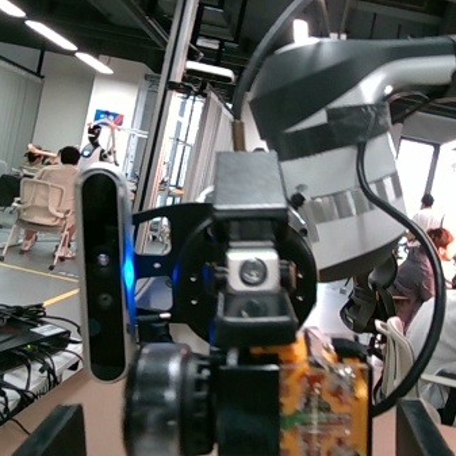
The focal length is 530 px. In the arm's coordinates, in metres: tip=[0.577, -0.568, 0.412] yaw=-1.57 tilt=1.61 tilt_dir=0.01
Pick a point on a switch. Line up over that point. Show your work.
Switch: pixel (280, 416)
Where the gripper would land: below the picture
Error right in the picture ≈ 0.014 m
Error up in the picture ≈ 0.017 m
Picture right, in the arm's axes = (cos(yaw), sin(yaw)) = (cos(-1.57), sin(-1.57)) = (0.001, -1.000)
Picture up, in the arm's axes = (-sin(yaw), cos(yaw)) = (1.000, 0.001)
Move = error right · picture right + error up · picture up = 0.014 · (0.001, -1.000) + 0.017 · (1.000, 0.001) = (0.017, -0.014) m
Target = tip + move = (0.577, -0.568) + (0.017, -0.014) = (0.594, -0.582) m
Length of the move = √(0.017² + (-0.014)²) = 0.022 m
Already lined up (within 0.02 m)? 0.022 ≥ 0.02, so no
